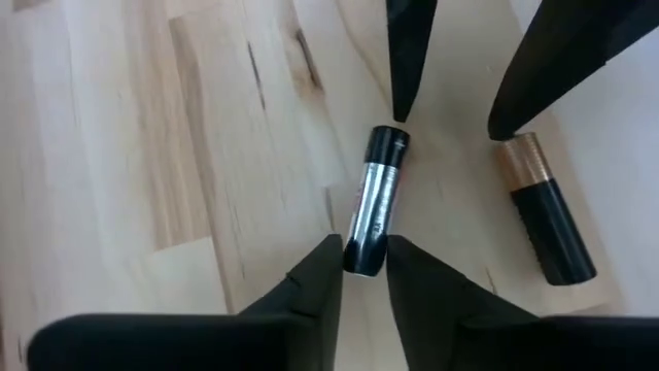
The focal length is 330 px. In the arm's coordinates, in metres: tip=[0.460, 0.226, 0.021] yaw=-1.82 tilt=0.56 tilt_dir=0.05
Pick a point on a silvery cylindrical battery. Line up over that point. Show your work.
Silvery cylindrical battery: at (365, 253)
Spot straight below the gripper: (363, 247)
Offset right in the image ≈ 0.001 m
Offset up in the image ≈ -0.002 m
Image right, in the arm's axes = (cos(yaw), sin(yaw)) = (cos(-1.82), sin(-1.82)) = (-0.247, -0.969)
Image up, in the arm's axes = (-sin(yaw), cos(yaw)) = (0.969, -0.247)
Move = offset right × image right + offset up × image up = 0.001 × (-0.247, -0.969) + (-0.002) × (0.969, -0.247) = (-0.002, 0.000) m
Target = tip + move = (0.460, 0.226) + (-0.002, 0.000) = (0.458, 0.226) m
Length of the move = √((-0.002)² + 0.000²) = 0.002 m
Already lined up (within 0.02 m)? 0.002 < 0.02, so yes
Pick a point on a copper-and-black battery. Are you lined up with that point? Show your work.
Copper-and-black battery: at (563, 258)
Spot straight below the gripper: (363, 247)
Offset right in the image ≈ 0.061 m
Offset up in the image ≈ -0.004 m
Image right, in the arm's axes = (cos(yaw), sin(yaw)) = (cos(-1.82), sin(-1.82)) = (-0.247, -0.969)
Image up, in the arm's axes = (-sin(yaw), cos(yaw)) = (0.969, -0.247)
Move = offset right × image right + offset up × image up = 0.061 × (-0.247, -0.969) + (-0.004) × (0.969, -0.247) = (-0.019, -0.058) m
Target = tip + move = (0.460, 0.226) + (-0.019, -0.058) = (0.441, 0.168) m
Length of the move = √((-0.019)² + (-0.058)²) = 0.061 m
Lined up (within 0.02 m)? 0.061 ≥ 0.02, so no
